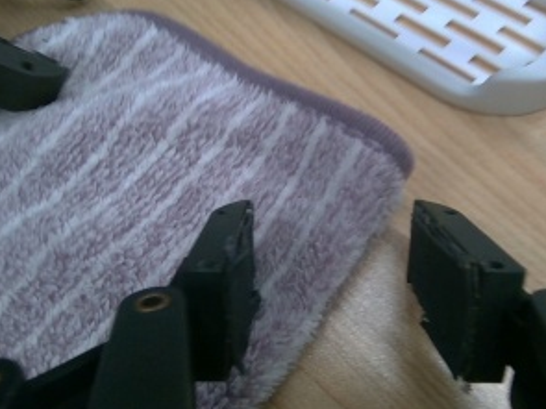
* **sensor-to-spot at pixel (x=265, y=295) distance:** 10.0cm
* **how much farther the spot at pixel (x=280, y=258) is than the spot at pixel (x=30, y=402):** 5.1cm
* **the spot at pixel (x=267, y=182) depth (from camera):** 11.9cm
